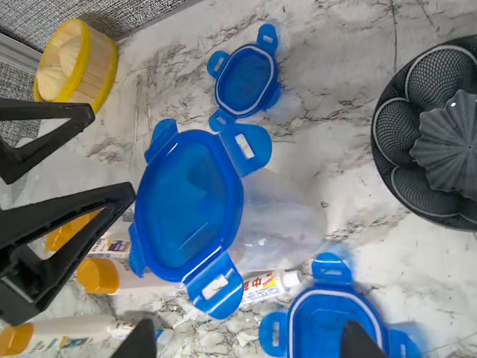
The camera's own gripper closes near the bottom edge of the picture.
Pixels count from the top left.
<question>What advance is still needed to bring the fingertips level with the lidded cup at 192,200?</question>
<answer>Something like 109 mm.</answer>
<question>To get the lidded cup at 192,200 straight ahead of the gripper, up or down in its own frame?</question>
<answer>Move the gripper down.</answer>
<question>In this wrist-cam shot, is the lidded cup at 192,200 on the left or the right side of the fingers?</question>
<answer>Left, that's it.</answer>
